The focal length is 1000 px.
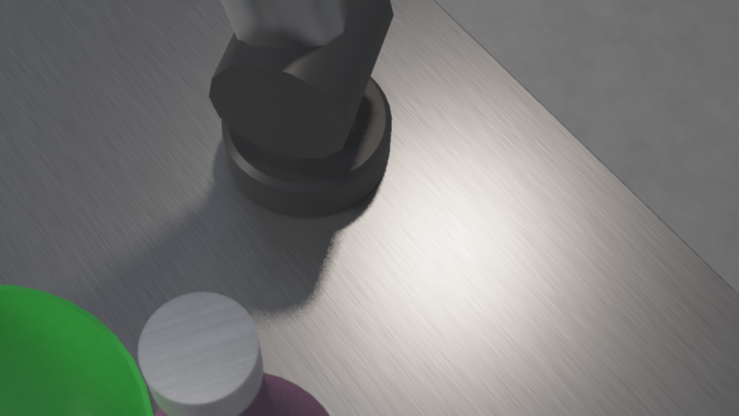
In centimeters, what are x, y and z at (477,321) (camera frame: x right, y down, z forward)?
(6.3, 6.6, 58.3)

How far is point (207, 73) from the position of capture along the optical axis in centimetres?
67.0

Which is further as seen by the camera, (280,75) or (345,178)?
(345,178)

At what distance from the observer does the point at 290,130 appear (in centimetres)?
54.9

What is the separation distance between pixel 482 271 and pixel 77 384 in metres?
0.240

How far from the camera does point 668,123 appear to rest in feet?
5.105

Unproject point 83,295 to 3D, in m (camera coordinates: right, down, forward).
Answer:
(-0.167, 0.051, 0.585)

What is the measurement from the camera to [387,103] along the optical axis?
2.037ft

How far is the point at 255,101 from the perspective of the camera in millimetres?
535

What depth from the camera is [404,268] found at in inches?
23.60

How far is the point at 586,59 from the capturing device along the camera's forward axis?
1.616 metres

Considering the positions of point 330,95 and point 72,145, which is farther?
point 72,145

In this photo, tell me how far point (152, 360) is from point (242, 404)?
0.026m

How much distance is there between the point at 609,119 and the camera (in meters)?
1.557

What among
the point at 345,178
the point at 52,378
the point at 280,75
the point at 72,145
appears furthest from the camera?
the point at 72,145

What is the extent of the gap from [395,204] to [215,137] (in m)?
0.125

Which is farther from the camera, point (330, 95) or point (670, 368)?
point (670, 368)

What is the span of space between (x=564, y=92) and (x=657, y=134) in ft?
0.517

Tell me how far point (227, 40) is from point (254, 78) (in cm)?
17.7

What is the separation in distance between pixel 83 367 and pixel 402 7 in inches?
13.08

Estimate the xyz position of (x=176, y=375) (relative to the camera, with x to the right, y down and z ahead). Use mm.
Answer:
(-47, 41, 246)

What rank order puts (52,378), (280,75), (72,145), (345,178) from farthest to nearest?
(72,145) → (345,178) → (52,378) → (280,75)

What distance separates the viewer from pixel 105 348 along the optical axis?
0.518m
